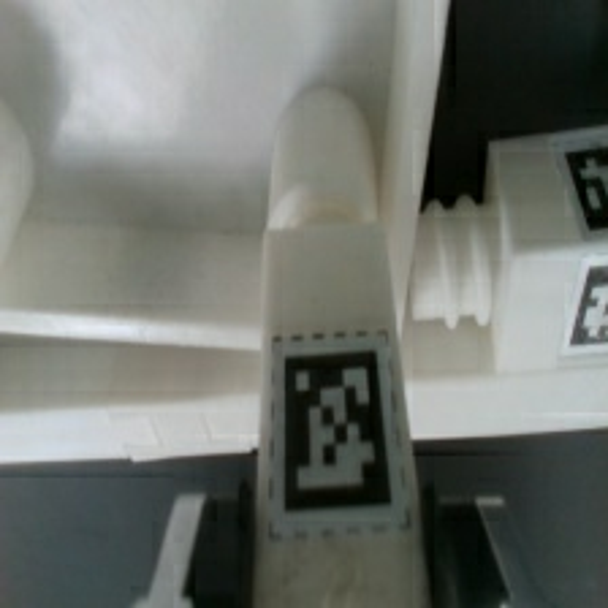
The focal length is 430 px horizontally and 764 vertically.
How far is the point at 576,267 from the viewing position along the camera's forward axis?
0.396 ft

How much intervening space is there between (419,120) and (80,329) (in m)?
0.11

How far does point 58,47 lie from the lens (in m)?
0.13

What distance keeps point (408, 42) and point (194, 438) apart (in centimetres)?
11.4

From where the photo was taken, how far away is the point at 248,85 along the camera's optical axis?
0.13 m

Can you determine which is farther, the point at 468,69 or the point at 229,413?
the point at 229,413

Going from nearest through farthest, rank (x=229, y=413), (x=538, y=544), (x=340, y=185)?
(x=340, y=185) → (x=229, y=413) → (x=538, y=544)

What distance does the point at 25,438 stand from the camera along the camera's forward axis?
0.573ft

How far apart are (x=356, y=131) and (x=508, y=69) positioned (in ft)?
0.15

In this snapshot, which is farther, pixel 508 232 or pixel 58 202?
pixel 58 202

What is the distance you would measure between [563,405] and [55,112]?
177mm

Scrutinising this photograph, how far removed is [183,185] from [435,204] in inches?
3.36

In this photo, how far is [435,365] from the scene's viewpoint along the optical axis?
0.476 ft

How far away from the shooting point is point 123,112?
5.44 inches

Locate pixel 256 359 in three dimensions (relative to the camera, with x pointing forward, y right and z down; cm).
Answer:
(15.9, -1.9, 1.3)

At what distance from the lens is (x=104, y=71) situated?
132mm

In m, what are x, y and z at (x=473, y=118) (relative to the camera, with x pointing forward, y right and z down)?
(0.135, 0.052, -0.032)

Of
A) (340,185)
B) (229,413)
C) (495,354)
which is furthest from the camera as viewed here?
(229,413)

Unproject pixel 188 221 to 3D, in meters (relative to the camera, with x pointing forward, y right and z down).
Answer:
(0.156, -0.044, -0.016)

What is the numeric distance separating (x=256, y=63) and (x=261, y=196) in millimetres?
29

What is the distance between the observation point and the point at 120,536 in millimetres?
276

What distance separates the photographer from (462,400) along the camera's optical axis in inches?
5.79

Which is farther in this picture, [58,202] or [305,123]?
[58,202]
